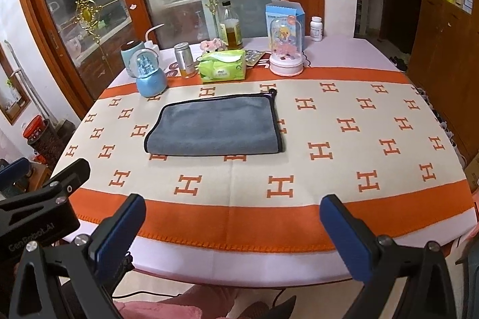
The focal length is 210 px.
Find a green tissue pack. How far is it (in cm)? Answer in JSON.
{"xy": [227, 64], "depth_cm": 57.4}
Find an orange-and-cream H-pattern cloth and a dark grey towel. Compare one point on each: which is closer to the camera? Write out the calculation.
Orange-and-cream H-pattern cloth: pixel (362, 138), depth ≈ 40.0 cm
Dark grey towel: pixel (232, 124), depth ≈ 46.6 cm
Depths: 40.0 < 46.6
Answer: orange-and-cream H-pattern cloth
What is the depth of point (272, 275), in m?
0.26
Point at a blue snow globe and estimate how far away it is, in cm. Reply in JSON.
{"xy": [151, 81], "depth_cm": 58.8}
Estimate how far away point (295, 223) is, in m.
0.31
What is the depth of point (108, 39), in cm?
93.7
